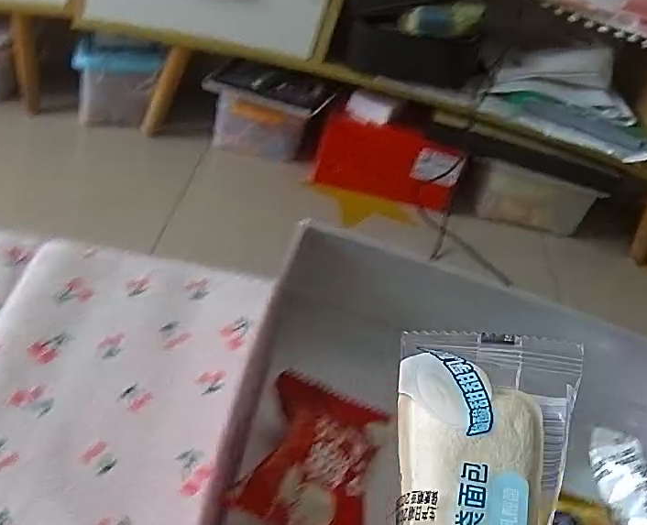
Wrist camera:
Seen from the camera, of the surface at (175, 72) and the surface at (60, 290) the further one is the surface at (175, 72).
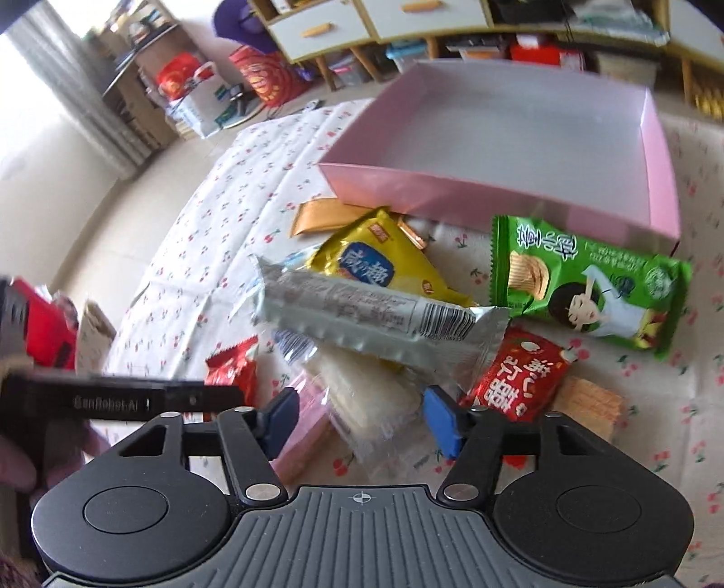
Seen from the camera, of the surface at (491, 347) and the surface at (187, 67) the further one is the surface at (187, 67).
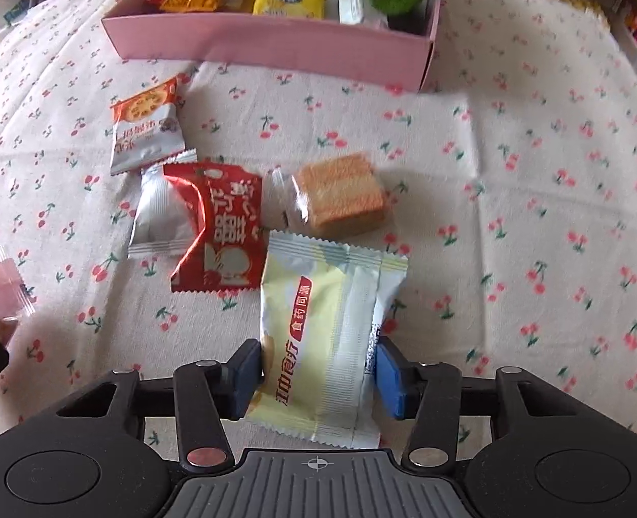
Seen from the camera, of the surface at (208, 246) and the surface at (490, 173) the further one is the surface at (490, 173).
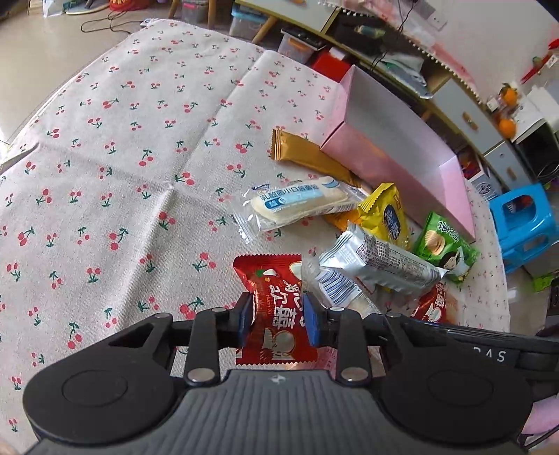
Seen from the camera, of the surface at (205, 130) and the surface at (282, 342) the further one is the surface at (205, 130).
